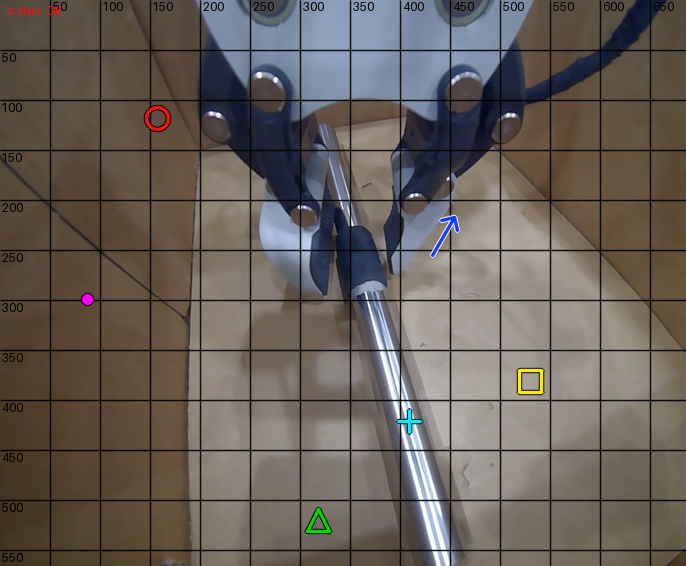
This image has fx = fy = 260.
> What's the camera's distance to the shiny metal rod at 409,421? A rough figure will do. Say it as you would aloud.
three inches
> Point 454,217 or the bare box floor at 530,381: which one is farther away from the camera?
point 454,217
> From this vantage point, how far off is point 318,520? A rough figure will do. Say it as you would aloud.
three inches
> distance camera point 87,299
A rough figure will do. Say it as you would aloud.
three inches
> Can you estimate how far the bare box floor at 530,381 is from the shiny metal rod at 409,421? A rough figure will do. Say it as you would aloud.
two inches
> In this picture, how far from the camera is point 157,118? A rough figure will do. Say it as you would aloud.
five inches
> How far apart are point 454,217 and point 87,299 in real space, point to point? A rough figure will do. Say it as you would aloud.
seven inches
